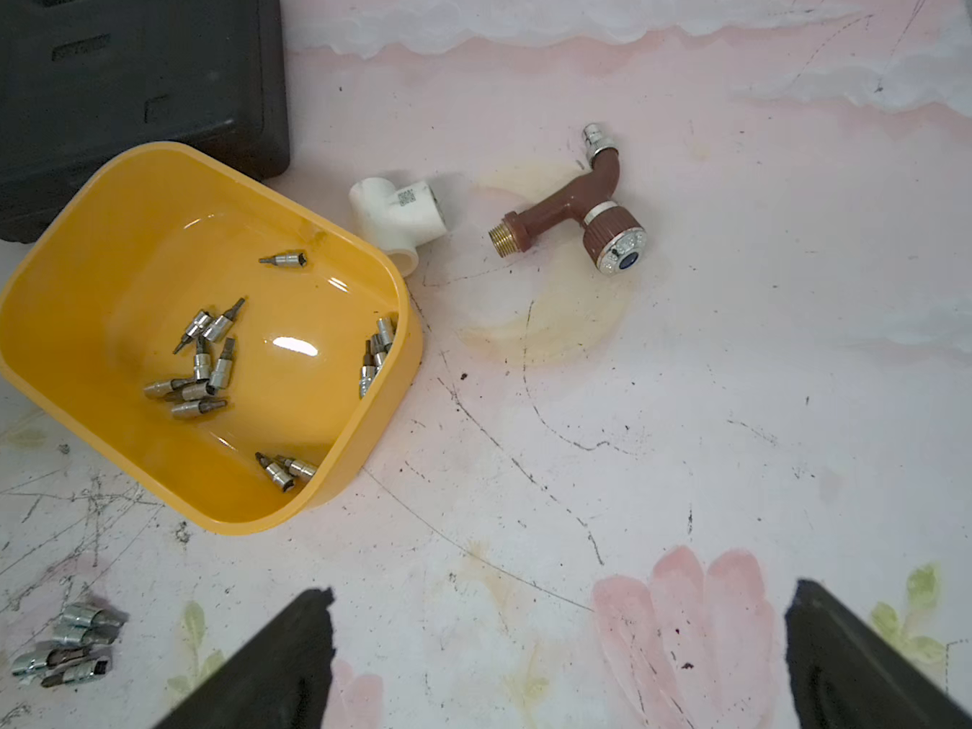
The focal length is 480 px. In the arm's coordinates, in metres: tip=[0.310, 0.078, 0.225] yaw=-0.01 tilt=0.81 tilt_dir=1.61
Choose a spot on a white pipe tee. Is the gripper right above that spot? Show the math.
White pipe tee: at (400, 216)
Spot straight below the gripper: (574, 552)
Error right in the picture ≈ -0.114 m
Error up in the picture ≈ 0.194 m
Picture right, in the arm's axes = (cos(yaw), sin(yaw)) = (cos(-0.01), sin(-0.01)) = (1.000, -0.010)
Picture up, in the arm's axes = (-sin(yaw), cos(yaw)) = (0.010, 1.000)
Move = error right × picture right + error up × picture up = -0.114 × (1.000, -0.010) + 0.194 × (0.010, 1.000) = (-0.112, 0.195) m
Goal = tip + move = (0.310, 0.078) + (-0.112, 0.195) = (0.198, 0.273) m
Length of the move = √((-0.112)² + 0.195²) = 0.225 m
Lined up (within 0.02 m)? 0.225 ≥ 0.02, so no
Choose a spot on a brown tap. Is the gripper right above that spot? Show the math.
Brown tap: at (580, 212)
Spot straight below the gripper: (574, 552)
Error right in the picture ≈ 0.006 m
Error up in the picture ≈ 0.202 m
Picture right, in the arm's axes = (cos(yaw), sin(yaw)) = (cos(-0.01), sin(-0.01)) = (1.000, -0.010)
Picture up, in the arm's axes = (-sin(yaw), cos(yaw)) = (0.010, 1.000)
Move = error right × picture right + error up × picture up = 0.006 × (1.000, -0.010) + 0.202 × (0.010, 1.000) = (0.008, 0.202) m
Goal = tip + move = (0.310, 0.078) + (0.008, 0.202) = (0.318, 0.280) m
Length of the move = √(0.008² + 0.202²) = 0.202 m
Lined up (within 0.02 m)? 0.202 ≥ 0.02, so no
